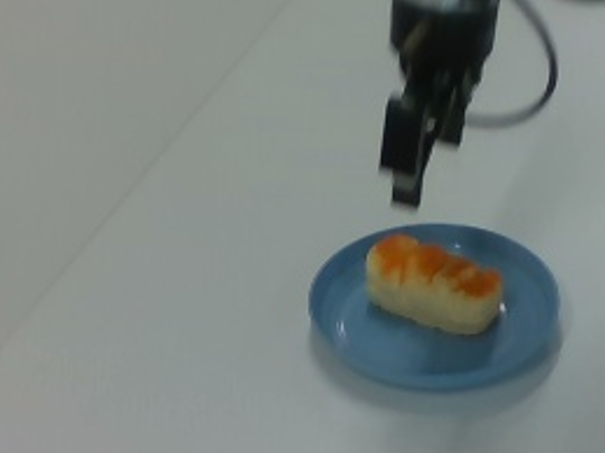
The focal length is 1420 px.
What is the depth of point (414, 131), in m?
0.977
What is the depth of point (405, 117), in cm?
97.5
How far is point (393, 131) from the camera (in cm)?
98.4
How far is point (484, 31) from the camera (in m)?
0.973
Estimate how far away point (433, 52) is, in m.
0.973
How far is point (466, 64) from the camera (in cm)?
98.1
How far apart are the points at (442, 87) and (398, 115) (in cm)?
5.0
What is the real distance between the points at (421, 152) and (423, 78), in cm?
5.6
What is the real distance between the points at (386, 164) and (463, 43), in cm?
10.0
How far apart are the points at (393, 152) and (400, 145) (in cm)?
3.1
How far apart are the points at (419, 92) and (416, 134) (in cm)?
3.3
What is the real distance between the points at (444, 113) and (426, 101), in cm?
2.4
